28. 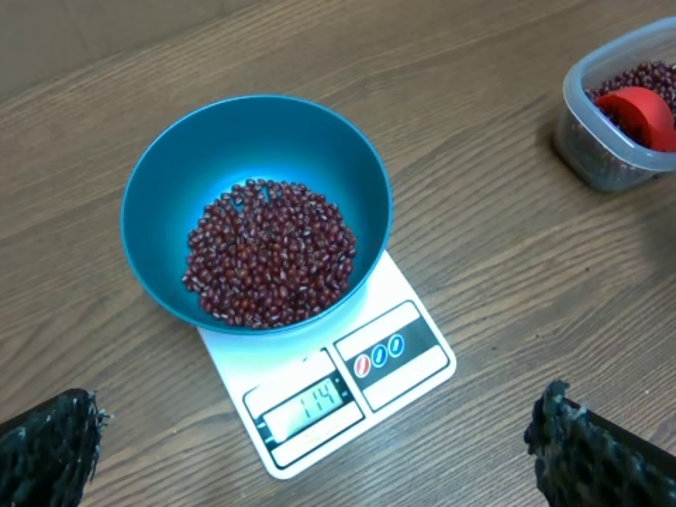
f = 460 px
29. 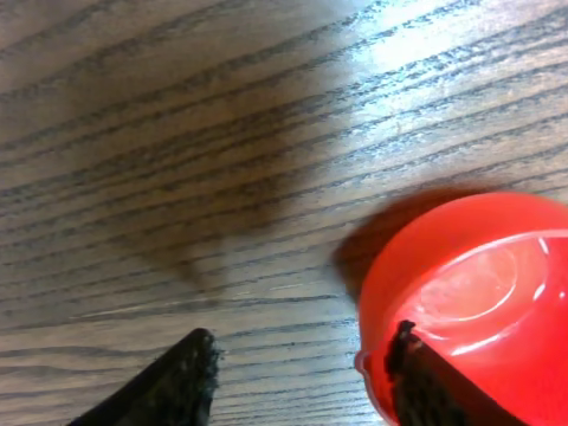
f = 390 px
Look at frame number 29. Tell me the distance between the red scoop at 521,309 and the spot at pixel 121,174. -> About 111 mm.
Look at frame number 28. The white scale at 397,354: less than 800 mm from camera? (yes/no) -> Yes.
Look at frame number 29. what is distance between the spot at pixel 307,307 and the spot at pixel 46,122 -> About 80 mm.
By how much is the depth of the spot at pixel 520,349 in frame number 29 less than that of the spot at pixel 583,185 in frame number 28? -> 315 mm.
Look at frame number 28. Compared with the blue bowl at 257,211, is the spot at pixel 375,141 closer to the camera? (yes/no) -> No.
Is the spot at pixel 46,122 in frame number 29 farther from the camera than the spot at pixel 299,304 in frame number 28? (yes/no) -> No.
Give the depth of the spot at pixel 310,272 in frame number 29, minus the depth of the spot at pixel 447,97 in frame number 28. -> -347 mm.
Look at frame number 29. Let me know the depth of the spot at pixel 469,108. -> About 90 mm.
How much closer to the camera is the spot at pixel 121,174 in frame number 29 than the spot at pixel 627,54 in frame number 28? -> 300 mm.
